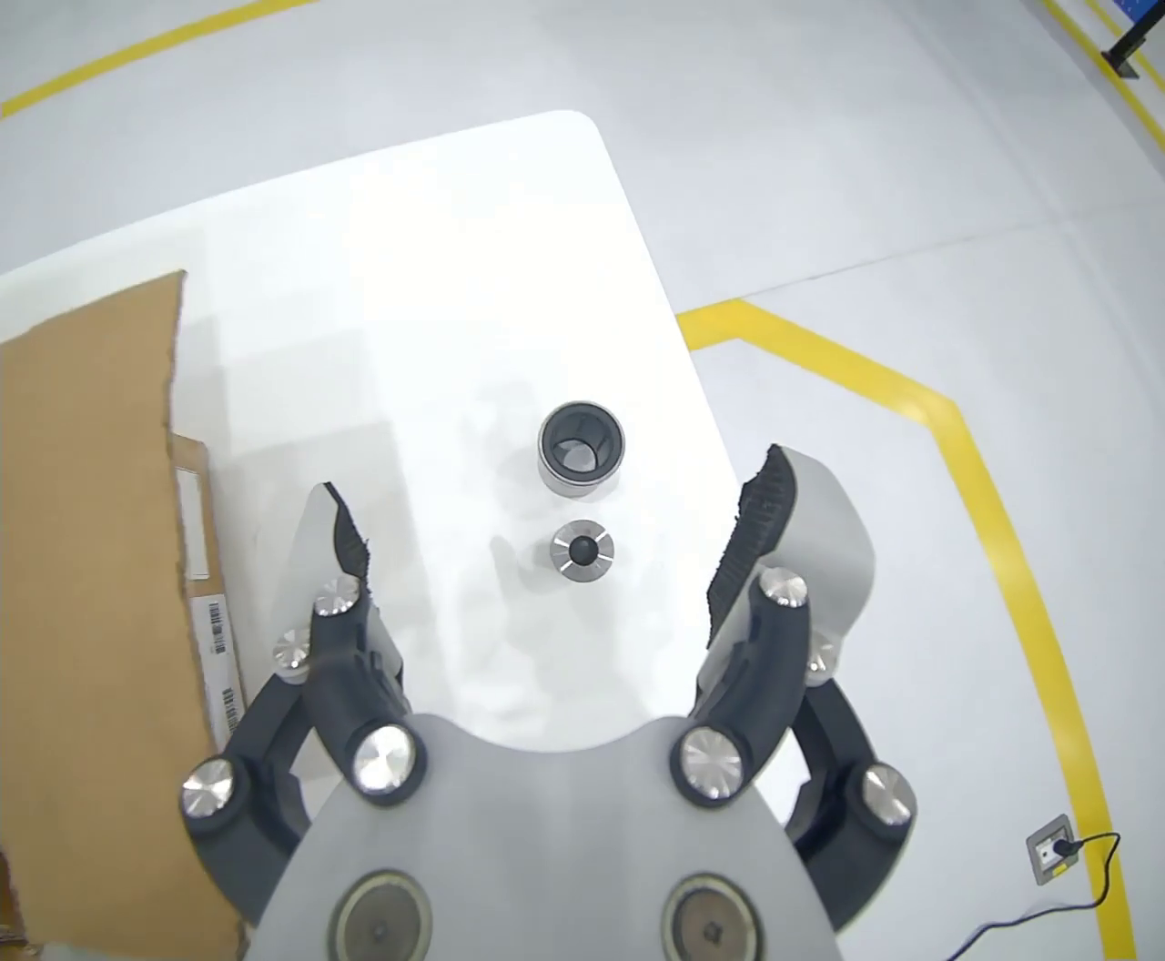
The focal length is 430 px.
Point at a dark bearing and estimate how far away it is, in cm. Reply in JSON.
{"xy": [580, 439], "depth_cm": 31.2}
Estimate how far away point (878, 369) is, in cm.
97.0
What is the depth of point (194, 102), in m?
1.118
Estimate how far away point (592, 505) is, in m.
0.318
